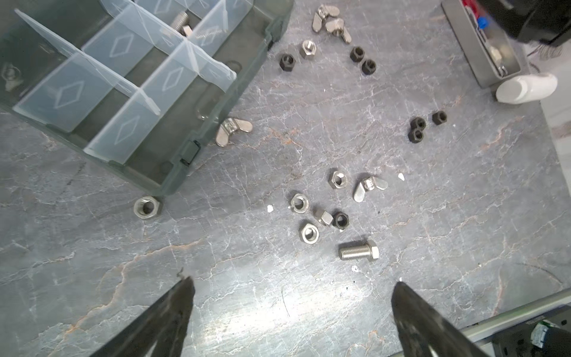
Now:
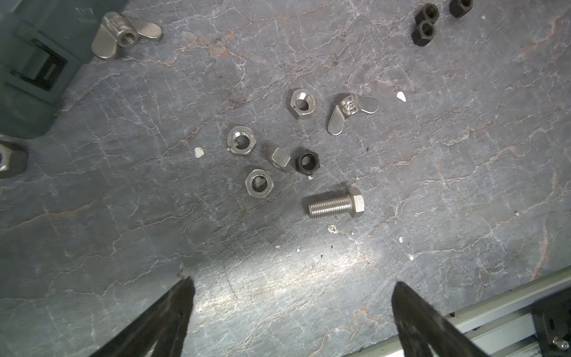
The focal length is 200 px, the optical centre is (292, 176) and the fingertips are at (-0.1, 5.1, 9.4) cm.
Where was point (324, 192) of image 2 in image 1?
[349, 241]
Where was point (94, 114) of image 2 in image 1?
[206, 178]
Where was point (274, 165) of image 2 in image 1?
[319, 221]
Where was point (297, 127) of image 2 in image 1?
[333, 194]
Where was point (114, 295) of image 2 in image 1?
[208, 308]
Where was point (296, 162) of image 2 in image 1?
[333, 219]
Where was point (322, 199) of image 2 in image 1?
[349, 246]
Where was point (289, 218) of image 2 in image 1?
[326, 259]
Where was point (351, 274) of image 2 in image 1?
[367, 303]
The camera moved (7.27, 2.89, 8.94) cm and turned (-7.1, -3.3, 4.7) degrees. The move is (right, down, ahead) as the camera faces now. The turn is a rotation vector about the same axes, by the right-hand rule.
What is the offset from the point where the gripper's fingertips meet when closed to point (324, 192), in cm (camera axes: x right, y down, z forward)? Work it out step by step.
Same point in image 1: (349, 241)
Lens distortion: small
With the camera's turn undone = (349, 241) rotated by (7.1, 3.3, -4.7) degrees = (364, 210)
Shift in x = 364 - 324 = 40 px
Pixels from centre = 364 - 292 = 72 px
Depth = (focal length * move right - pixels from centre * move ahead) / shift = (200 * 7.27 - 72 * 8.94) / 40 = (1454 - 643.68) / 40 = 810.32 / 40 = 20.3 cm
Right of the camera = (x - centre x) * depth / focal length = (324 - 292) * 20.3 / 200 = 3.2 cm
Down from the camera = (y - centre y) * depth / focal length = (192 - 176) * 20.3 / 200 = 1.6 cm
Offset = (right, down, depth) - fingertips = (3.2, 1.6, 20.3) - (-0.1, 5.1, 9.4) = (3.3, -3.5, 10.9) cm
Between the fingers? no
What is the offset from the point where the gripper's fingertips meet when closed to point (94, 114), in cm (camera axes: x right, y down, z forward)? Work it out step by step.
Same point in image 1: (206, 178)
Lens distortion: small
With the camera's turn undone = (206, 178) rotated by (7.1, 3.3, -4.7) degrees = (218, 160)
Shift in x = 218 - 94 = 124 px
Pixels from centre = 218 - 292 = -74 px
Depth = (focal length * move right - pixels from centre * move ahead) / shift = (200 * 7.27 - (-74) * 8.94) / 124 = (1454 - (-661.56)) / 124 = 2115.56 / 124 = 17.1 cm
Right of the camera ~ -17.0 cm
Down from the camera ~ -4.9 cm
Offset = (right, down, depth) - fingertips = (-17.0, -4.9, 17.1) - (-0.1, 5.1, 9.4) = (-16.9, -10.0, 7.7) cm
Between the fingers? no
